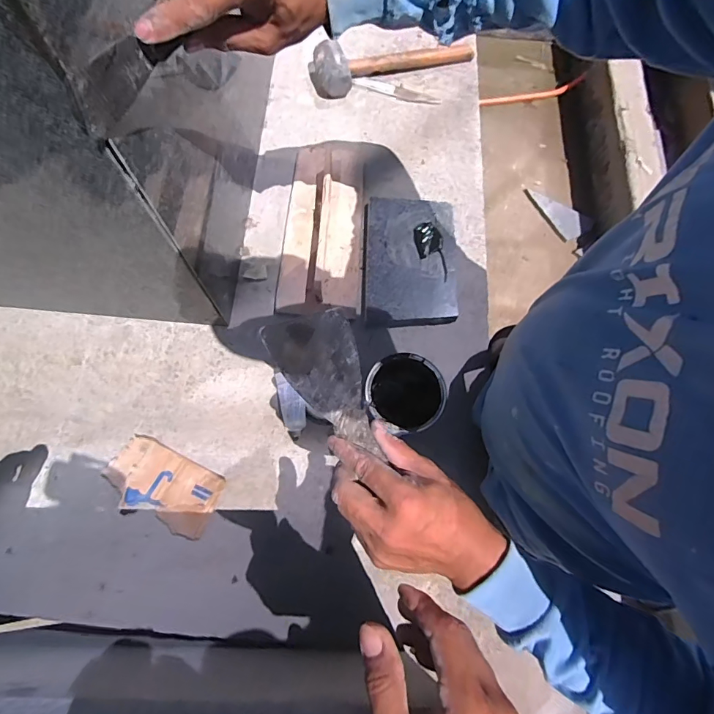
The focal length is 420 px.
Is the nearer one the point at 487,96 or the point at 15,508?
the point at 15,508

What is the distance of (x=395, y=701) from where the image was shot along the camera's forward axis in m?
0.271

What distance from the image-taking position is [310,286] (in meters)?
0.680

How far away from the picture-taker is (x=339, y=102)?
0.827m

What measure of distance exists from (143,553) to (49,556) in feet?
0.410

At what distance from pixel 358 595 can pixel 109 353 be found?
514 millimetres

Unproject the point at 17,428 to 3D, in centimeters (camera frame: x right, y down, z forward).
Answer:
(-51.1, 10.7, 61.0)

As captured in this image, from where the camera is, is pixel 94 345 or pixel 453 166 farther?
pixel 453 166

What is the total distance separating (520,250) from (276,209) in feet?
3.918

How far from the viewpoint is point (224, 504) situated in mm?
584

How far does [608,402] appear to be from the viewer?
26.0 centimetres

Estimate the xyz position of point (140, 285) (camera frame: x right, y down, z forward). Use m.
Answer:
(-0.362, -0.119, 0.676)

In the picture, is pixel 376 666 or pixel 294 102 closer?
pixel 376 666

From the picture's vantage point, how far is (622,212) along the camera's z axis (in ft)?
5.442

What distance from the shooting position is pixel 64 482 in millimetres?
590

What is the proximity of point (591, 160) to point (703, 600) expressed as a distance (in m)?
1.925

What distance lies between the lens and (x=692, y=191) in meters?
0.221

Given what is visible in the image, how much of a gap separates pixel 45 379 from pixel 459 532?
25.51 inches

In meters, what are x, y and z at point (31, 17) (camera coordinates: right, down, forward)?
(-0.180, -0.188, 0.218)

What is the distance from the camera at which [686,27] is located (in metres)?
0.275

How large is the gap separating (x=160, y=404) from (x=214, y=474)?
0.138m

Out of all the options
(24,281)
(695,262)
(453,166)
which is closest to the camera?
(695,262)

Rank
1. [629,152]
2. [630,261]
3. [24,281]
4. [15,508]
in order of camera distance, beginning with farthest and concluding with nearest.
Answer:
[629,152] → [24,281] → [15,508] → [630,261]
